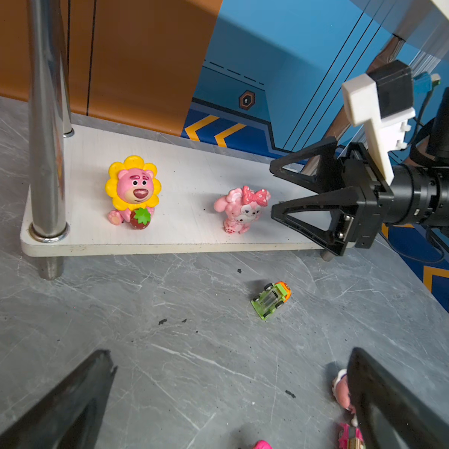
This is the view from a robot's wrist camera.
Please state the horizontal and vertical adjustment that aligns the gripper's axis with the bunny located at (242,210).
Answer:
Right 20 mm, down 42 mm
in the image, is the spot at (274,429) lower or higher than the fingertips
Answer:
Lower
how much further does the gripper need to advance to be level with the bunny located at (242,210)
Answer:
Around 217 mm
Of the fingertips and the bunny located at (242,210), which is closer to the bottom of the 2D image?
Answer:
The fingertips
